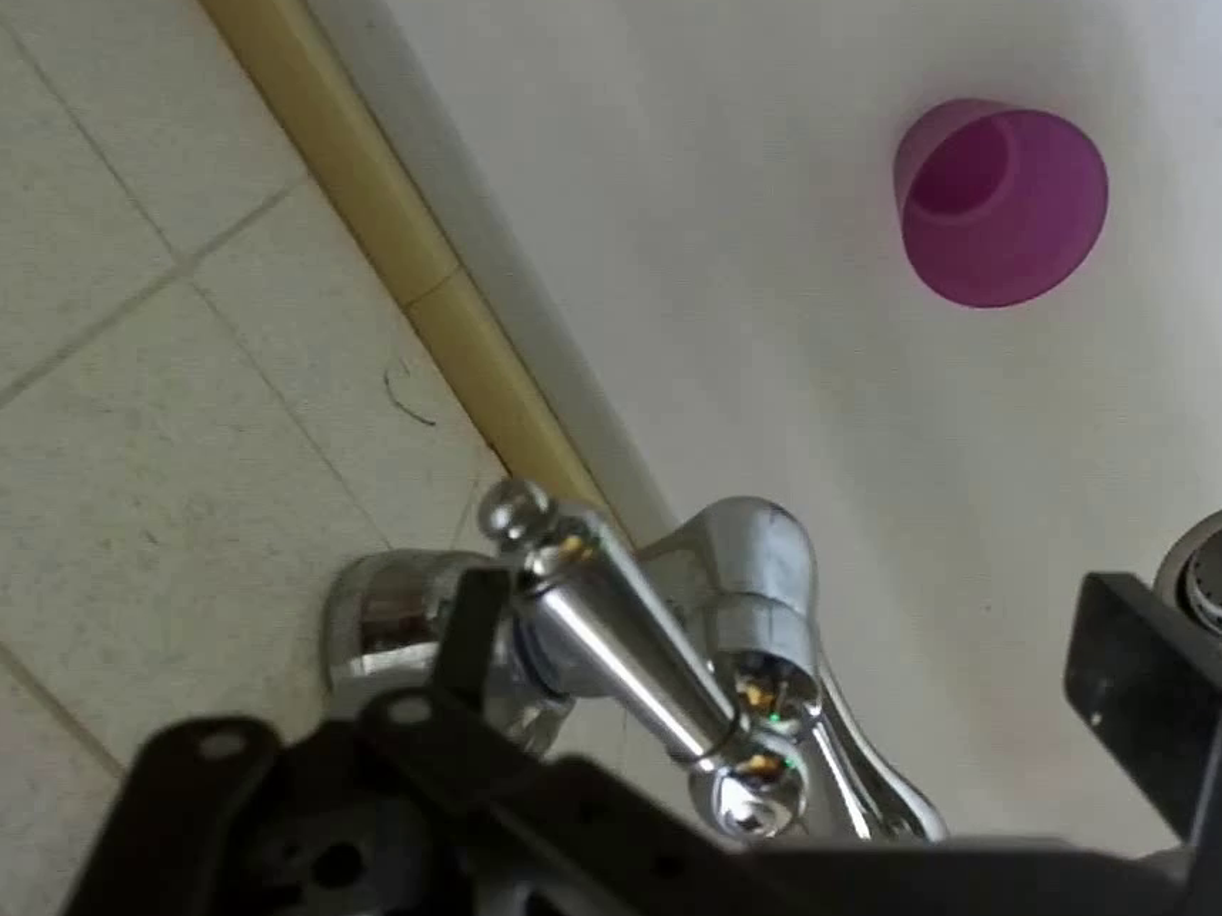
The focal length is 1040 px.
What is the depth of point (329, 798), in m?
0.111
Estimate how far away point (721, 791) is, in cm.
18.9
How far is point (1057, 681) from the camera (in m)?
0.616
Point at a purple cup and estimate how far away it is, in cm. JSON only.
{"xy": [996, 170], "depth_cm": 39.7}
